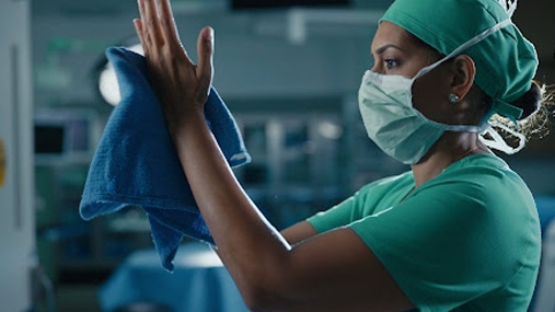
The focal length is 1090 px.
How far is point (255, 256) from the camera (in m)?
1.395
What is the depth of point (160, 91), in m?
1.511
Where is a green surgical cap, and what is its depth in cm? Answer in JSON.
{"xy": [463, 23], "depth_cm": 155.3}
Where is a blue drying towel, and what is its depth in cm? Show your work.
Location: (152, 161)
Edges: (133, 52), (170, 270)
Span in the image = sqrt((170 - 133)**2 + (270 - 52)**2) = 221 px
Physical span ~ 30.2 cm
Depth = focal length * physical span / span in the image = 1090 * 30.2 / 221 = 149.0 cm
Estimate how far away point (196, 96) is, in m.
1.482
